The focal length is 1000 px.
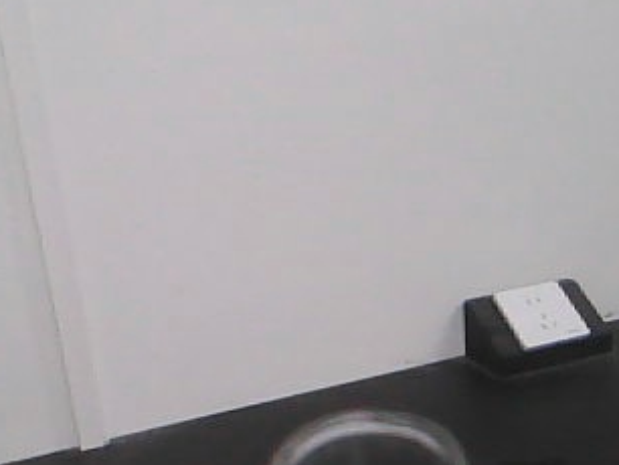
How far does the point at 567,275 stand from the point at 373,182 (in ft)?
0.938

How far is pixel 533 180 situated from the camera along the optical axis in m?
1.149

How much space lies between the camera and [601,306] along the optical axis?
47.93 inches

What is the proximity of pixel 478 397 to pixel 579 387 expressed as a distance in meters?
0.108

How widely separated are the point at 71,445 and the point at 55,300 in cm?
15.6

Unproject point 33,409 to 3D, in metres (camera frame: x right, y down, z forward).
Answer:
(-0.276, 0.178, 1.014)

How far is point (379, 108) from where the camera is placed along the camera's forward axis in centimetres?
107.2

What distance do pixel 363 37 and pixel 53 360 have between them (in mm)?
457

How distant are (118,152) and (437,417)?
0.413 meters

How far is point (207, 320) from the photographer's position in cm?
105.6

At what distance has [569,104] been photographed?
1146 millimetres

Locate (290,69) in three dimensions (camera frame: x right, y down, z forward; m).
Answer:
(-0.019, -0.166, 1.033)

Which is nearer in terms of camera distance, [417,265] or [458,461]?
[458,461]

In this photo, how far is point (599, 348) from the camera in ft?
3.666

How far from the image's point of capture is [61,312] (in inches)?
39.40

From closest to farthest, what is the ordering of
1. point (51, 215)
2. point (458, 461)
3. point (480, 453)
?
point (458, 461) → point (480, 453) → point (51, 215)

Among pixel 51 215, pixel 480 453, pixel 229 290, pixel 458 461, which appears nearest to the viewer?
pixel 458 461

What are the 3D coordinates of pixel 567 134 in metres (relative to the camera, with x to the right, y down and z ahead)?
(0.300, -0.114, 1.153)

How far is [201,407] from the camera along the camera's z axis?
107.3cm

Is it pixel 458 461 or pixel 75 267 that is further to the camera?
pixel 75 267

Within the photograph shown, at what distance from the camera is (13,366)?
0.999 m

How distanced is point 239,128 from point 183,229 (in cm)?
11.8
